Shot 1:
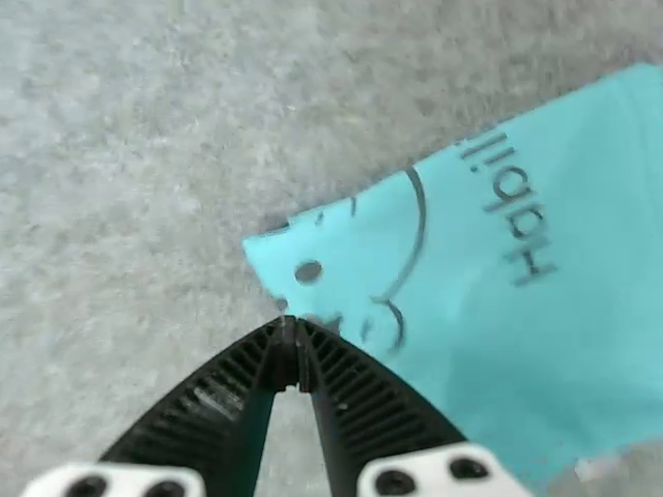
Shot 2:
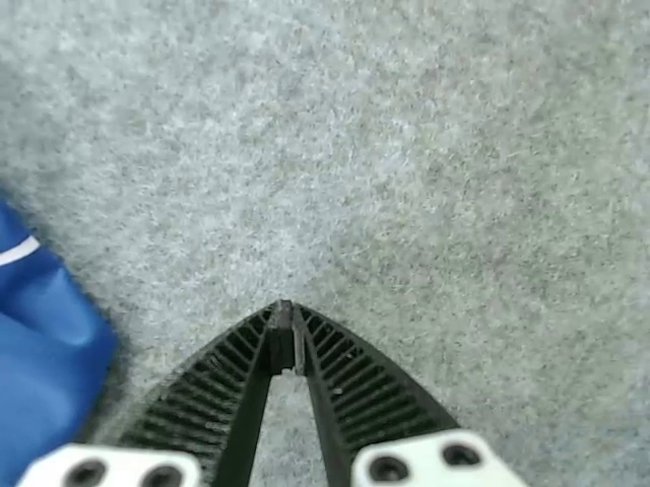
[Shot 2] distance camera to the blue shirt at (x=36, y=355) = 11.9 centimetres
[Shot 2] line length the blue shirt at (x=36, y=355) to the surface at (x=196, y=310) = 4.3 centimetres
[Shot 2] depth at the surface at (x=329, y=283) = 14.4 centimetres
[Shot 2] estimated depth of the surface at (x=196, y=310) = 14.2 centimetres
